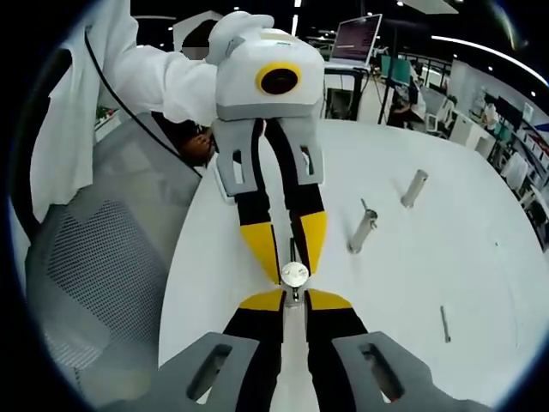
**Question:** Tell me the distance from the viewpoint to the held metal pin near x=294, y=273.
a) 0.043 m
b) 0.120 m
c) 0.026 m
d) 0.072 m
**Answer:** b

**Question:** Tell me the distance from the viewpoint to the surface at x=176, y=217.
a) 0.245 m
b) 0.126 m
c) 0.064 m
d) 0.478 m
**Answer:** a

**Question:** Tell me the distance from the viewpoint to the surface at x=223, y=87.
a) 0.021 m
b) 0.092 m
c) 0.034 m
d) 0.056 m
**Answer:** b

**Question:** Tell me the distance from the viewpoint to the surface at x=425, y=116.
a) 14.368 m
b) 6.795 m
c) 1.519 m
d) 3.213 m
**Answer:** c

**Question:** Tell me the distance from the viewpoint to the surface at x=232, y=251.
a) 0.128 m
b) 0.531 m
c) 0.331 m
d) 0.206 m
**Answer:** d

